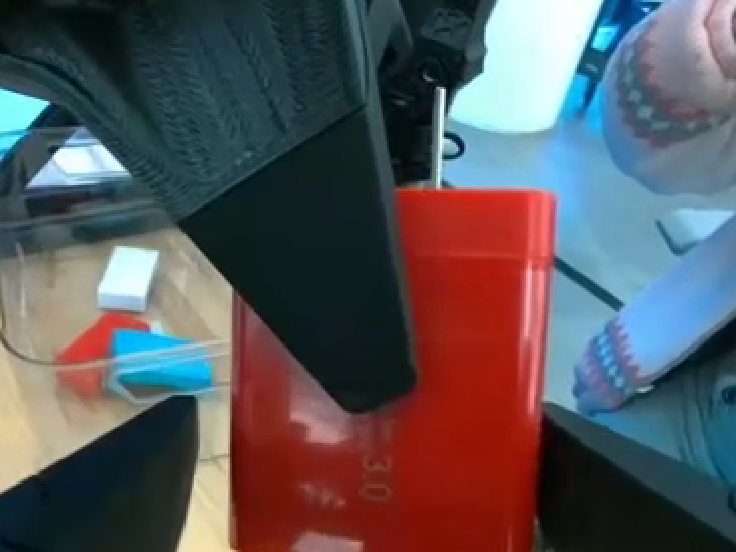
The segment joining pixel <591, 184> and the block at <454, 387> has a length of 305.5 centimetres.
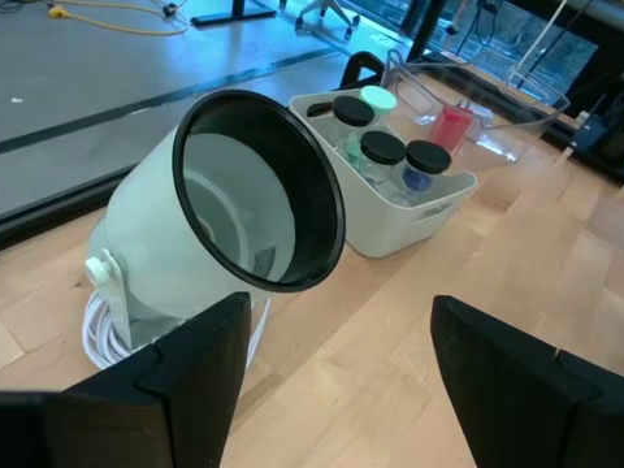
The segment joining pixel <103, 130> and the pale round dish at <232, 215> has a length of 171.2 centimetres.
